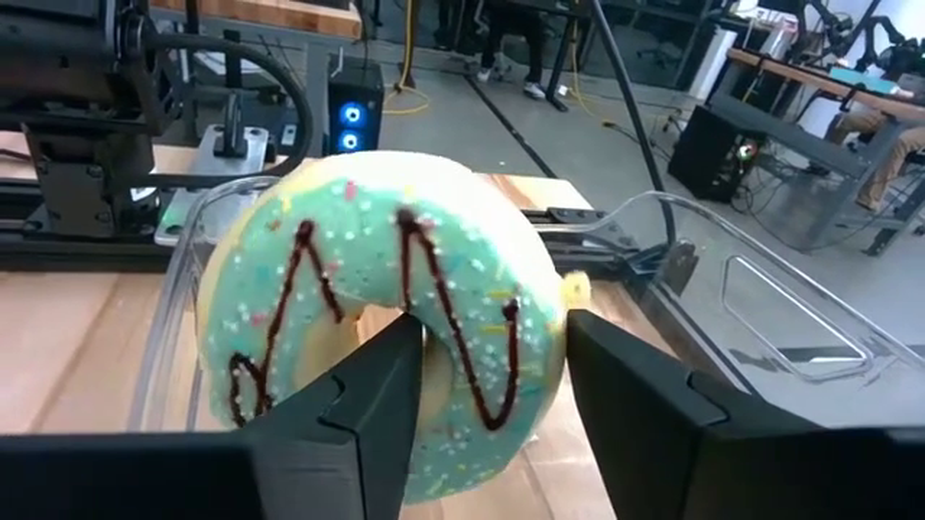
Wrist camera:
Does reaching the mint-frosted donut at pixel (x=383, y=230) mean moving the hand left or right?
Left
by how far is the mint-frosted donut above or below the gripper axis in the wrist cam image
Up 0.03 m
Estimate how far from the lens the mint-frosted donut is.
~0.09 m
